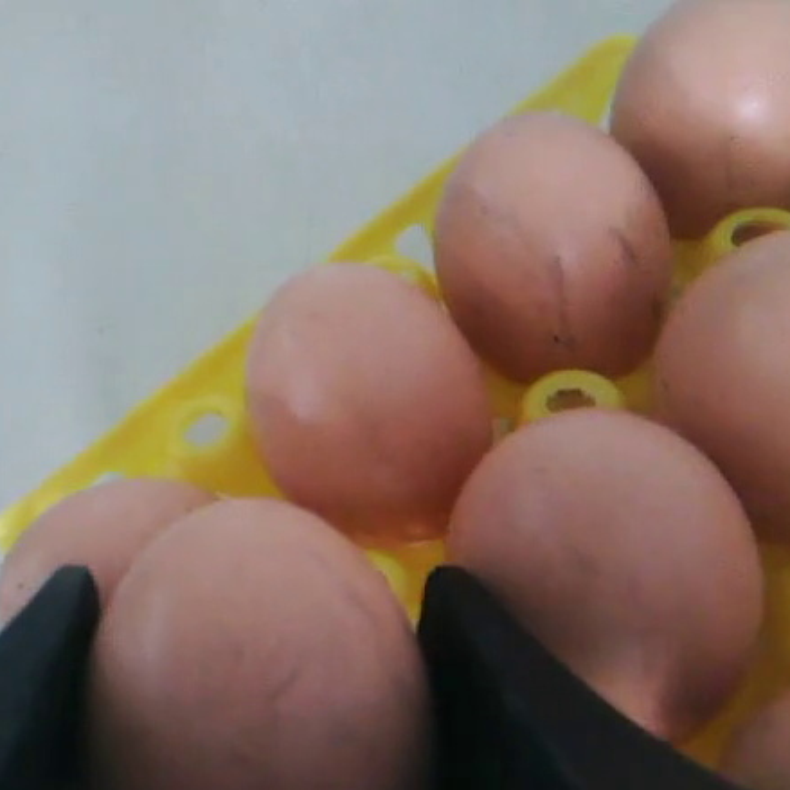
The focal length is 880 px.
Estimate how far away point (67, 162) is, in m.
0.324
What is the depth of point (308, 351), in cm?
14.6
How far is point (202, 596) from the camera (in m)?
0.092
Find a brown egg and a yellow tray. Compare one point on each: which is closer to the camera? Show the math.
Brown egg: pixel (260, 727), depth ≈ 8.5 cm
Yellow tray: pixel (188, 432), depth ≈ 17.9 cm
Depths: 8.5 < 17.9
Answer: brown egg
